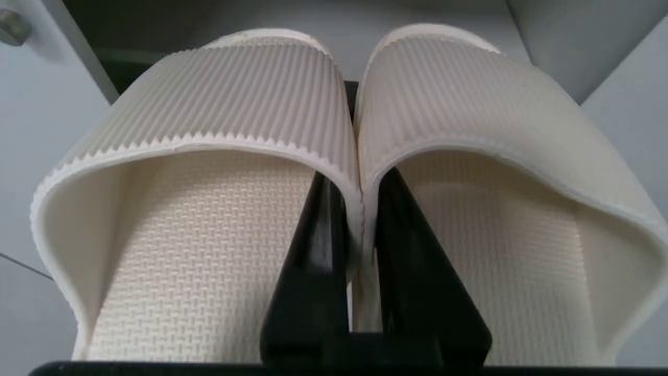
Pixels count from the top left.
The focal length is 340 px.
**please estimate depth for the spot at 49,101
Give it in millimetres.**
About 209 mm.

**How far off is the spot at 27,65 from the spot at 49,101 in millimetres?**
About 27 mm.

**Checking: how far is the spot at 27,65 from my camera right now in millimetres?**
About 187 mm.

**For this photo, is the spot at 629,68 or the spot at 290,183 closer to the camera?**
The spot at 290,183.

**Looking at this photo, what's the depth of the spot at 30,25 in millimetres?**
About 165 mm.

